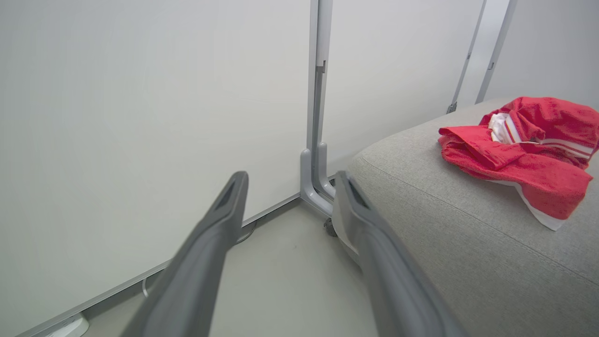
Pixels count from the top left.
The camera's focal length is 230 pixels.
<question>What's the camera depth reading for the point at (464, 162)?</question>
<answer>approx. 37.1 cm</answer>
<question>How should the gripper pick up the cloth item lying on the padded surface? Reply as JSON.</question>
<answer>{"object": "cloth item", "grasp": "pinch a raised fold from above", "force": "light to moderate", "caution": "avoid pinching the padded surface underneath, and lift slowly since the fabric may unfold"}</answer>
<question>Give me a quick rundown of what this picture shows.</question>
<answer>A wrist-camera view with two grey gripper fingers over a pale floor, white panels with grey metal frames behind, and a red and white cloth on a grey padded surface at right.</answer>
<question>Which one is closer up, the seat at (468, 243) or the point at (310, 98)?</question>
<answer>the seat at (468, 243)</answer>
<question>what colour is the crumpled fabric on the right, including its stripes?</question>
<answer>It's red with white stripes.</answer>
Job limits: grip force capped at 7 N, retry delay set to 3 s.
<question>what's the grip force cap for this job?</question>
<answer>The grip force cap is 7 N.</answer>
